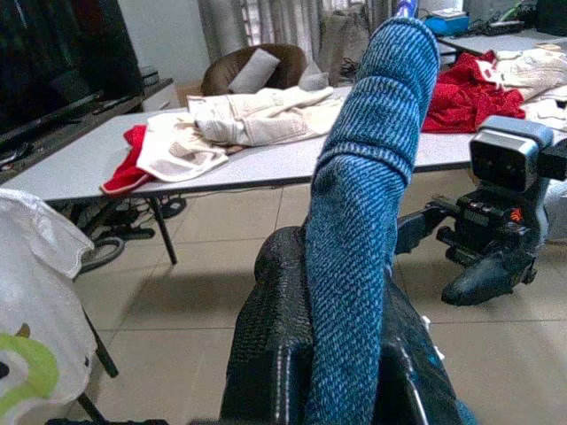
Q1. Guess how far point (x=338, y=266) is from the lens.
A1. 2.5 in

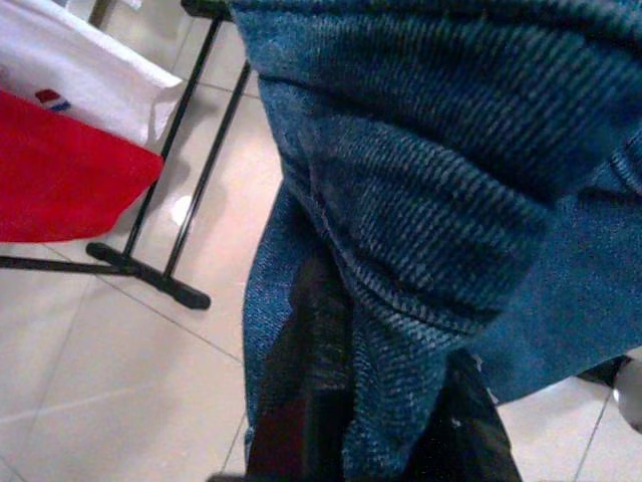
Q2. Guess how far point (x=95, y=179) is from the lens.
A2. 25.4 in

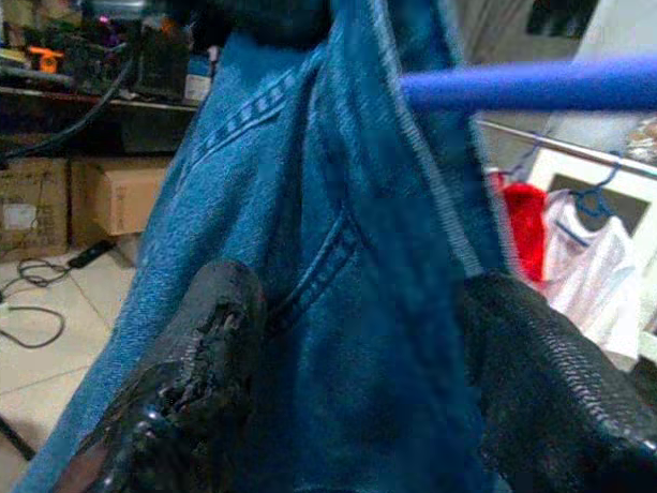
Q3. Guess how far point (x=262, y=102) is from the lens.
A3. 5.5 in

